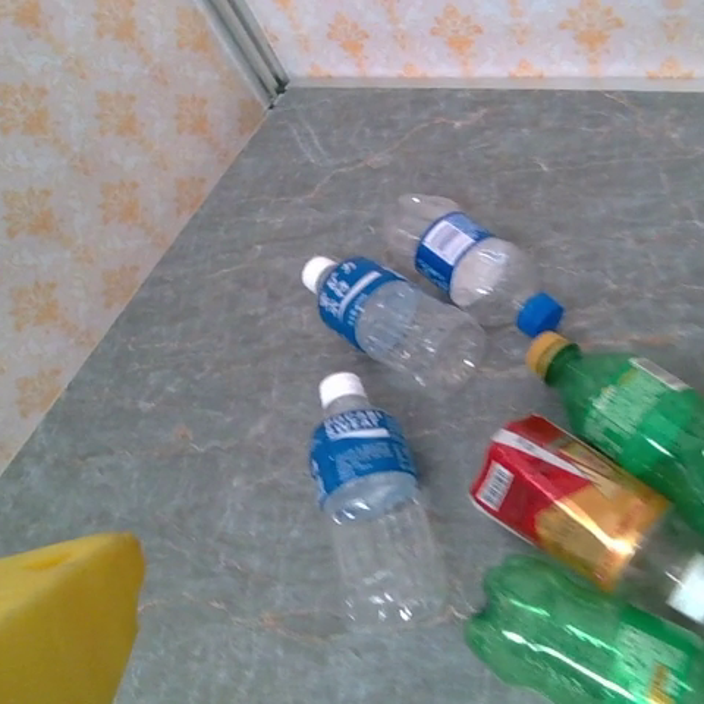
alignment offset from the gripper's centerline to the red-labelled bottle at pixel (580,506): Right: 7 centimeters and down: 12 centimeters.
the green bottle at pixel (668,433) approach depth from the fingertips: 18 centimeters.
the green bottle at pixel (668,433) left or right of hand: Right.
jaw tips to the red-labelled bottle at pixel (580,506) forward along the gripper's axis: 15 centimeters.
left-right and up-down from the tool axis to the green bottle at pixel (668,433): Right: 12 centimeters and down: 10 centimeters.
